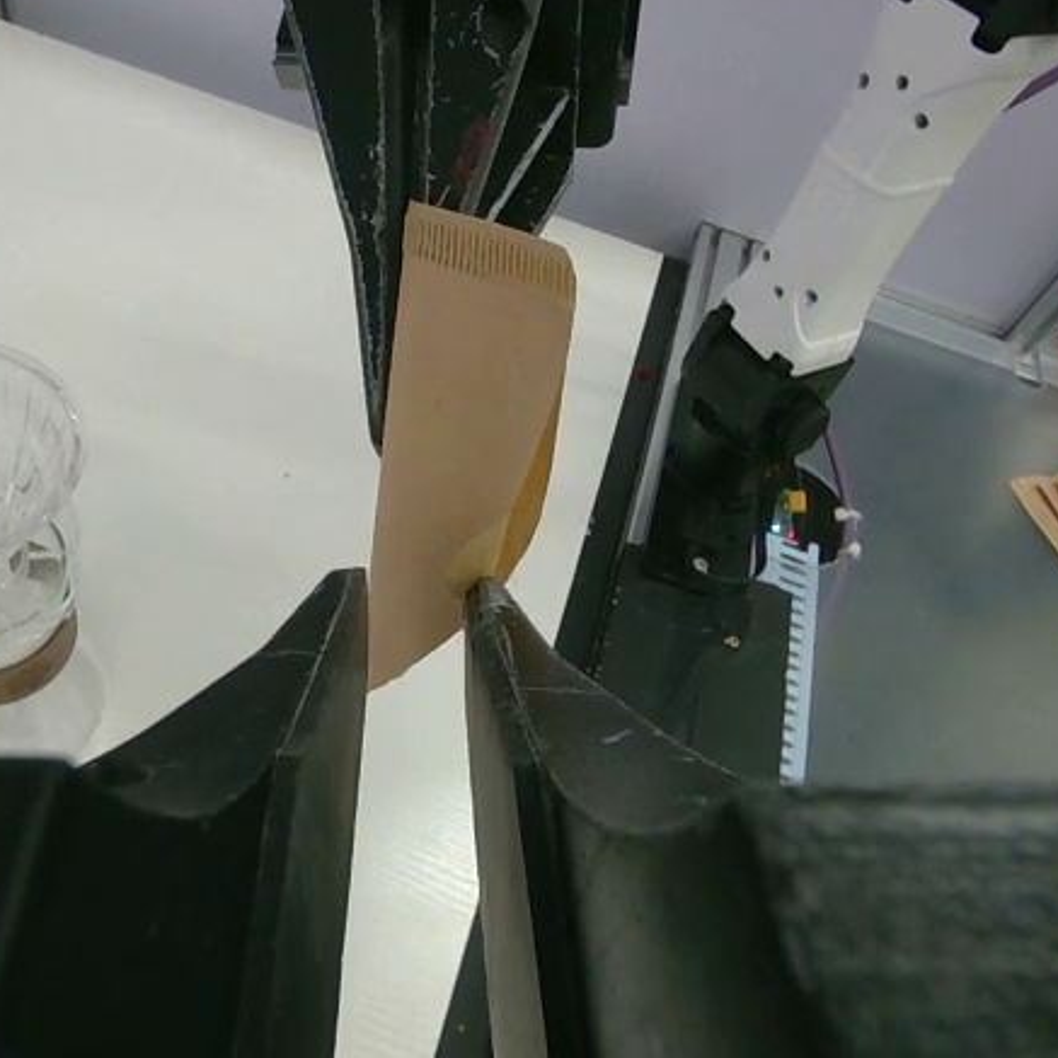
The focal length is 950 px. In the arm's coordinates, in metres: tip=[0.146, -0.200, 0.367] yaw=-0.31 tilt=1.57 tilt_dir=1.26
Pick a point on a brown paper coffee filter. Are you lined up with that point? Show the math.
Brown paper coffee filter: pixel (485, 294)
Spot straight below the gripper: (299, 1031)
Error right in the picture ~ 0.006 m
Error up in the picture ~ 0.030 m
Picture right, in the arm's axes = (cos(yaw), sin(yaw)) = (cos(-0.31), sin(-0.31)) = (0.952, -0.305)
Picture up, in the arm's axes = (-sin(yaw), cos(yaw)) = (0.305, 0.952)
Move = error right * picture right + error up * picture up = 0.006 * (0.952, -0.305) + 0.030 * (0.305, 0.952) = (0.015, 0.027) m
Target = tip + move = (0.146, -0.200) + (0.015, 0.027) = (0.161, -0.173) m
Length of the move = sqrt(0.015**2 + 0.027**2) = 0.031 m
Lined up (within 0.02 m)? 0.031 >= 0.02, so no
